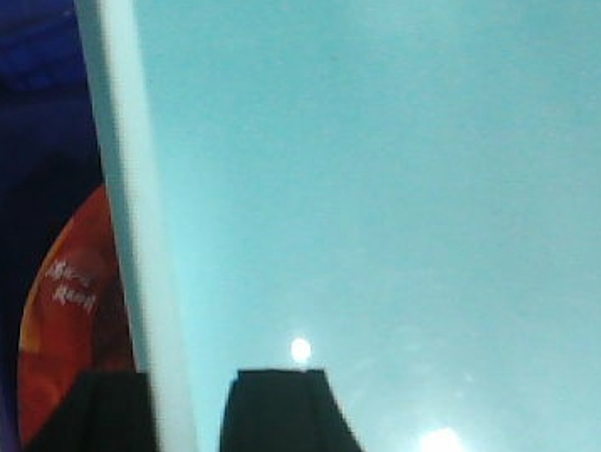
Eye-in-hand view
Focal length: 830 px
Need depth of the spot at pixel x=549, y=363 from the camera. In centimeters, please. 22.2 centimeters.
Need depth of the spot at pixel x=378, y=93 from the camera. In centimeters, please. 22.7 centimeters.
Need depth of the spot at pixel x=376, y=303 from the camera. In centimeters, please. 21.6 centimeters.
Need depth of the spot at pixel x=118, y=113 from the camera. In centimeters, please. 11.9 centimeters.
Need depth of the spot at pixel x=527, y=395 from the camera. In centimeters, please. 21.9 centimeters.
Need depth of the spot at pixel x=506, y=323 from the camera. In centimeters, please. 22.2 centimeters.
